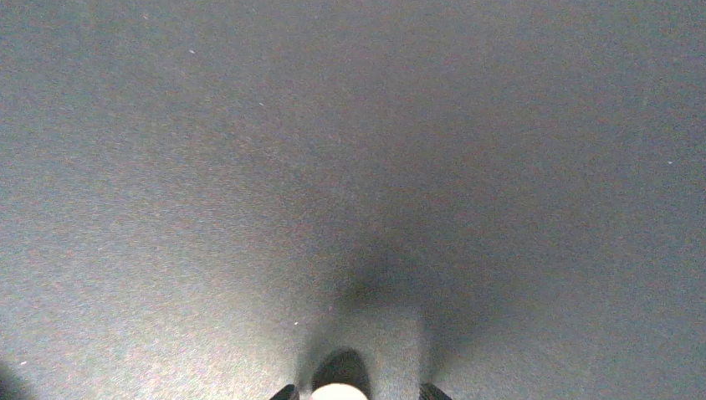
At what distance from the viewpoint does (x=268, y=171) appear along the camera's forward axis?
0.368 feet

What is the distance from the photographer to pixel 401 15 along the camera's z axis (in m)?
0.112

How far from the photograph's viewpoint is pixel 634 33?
0.373 feet

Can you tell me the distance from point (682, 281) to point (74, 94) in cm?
20.1

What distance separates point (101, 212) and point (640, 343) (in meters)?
0.176

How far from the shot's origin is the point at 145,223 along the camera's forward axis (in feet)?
0.366

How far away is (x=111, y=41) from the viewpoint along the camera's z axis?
4.33 inches

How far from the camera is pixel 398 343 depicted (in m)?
0.115

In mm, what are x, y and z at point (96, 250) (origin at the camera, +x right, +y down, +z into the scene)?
(-80, 16, 112)

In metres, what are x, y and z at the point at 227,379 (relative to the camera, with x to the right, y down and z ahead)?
(-0.040, 0.057, 0.114)

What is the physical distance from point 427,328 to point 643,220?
7.7cm

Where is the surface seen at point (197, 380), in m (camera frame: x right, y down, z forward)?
(-0.049, 0.057, 0.113)

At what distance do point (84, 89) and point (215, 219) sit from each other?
5.7 cm

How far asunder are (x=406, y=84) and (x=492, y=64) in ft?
0.090

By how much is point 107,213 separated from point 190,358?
52 mm

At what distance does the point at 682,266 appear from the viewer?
116 millimetres

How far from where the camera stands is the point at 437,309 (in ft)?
0.376

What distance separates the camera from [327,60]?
11.2 cm
